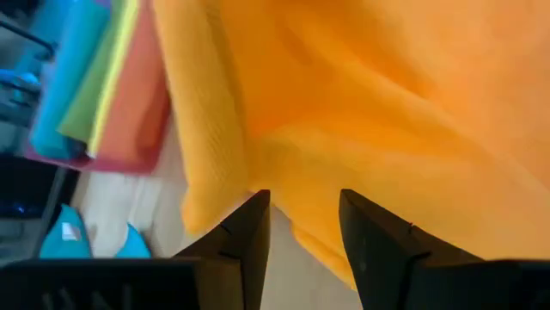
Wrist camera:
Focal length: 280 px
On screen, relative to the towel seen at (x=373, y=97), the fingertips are lower.
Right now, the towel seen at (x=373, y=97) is 11cm from the gripper tips.
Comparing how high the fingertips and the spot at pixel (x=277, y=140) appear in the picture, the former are lower.
